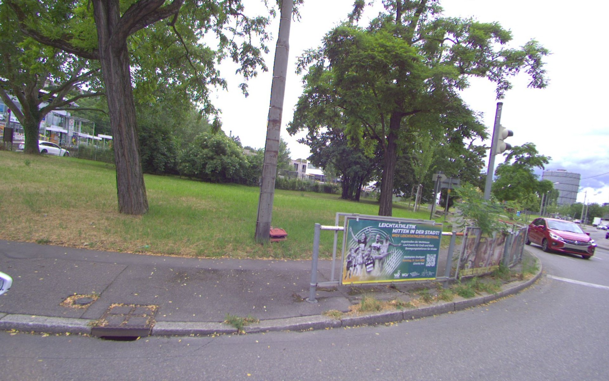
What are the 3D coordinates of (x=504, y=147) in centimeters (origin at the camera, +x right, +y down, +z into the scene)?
(422, -105, 665)

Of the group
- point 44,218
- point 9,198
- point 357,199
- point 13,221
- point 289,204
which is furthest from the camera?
point 357,199

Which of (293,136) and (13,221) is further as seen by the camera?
(293,136)

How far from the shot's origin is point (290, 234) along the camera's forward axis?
714cm

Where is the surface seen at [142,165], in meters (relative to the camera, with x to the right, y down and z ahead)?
(-3.81, -0.75, 7.29)

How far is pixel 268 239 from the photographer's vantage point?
6210 millimetres

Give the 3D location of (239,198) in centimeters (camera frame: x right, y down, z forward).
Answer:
(-304, -3, 1431)

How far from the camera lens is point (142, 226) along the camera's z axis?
6392mm

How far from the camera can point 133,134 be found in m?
6.96

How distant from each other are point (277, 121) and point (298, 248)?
2.47m

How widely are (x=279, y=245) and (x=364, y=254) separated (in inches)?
91.2

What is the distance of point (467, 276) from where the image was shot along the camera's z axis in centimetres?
566

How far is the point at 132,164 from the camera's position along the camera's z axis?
7.01m

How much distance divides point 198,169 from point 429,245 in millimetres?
22079

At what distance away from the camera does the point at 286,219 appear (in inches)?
376

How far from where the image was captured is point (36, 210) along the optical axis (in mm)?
6315

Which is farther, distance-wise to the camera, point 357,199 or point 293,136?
point 357,199

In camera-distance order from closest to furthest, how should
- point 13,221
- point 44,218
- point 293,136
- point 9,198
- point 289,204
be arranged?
point 13,221, point 44,218, point 9,198, point 289,204, point 293,136

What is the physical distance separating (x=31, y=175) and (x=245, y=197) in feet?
26.7

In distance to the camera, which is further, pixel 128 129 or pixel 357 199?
pixel 357 199

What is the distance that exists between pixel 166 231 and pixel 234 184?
65.9 feet

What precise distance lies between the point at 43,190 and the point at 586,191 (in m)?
94.9

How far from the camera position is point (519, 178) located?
5034cm
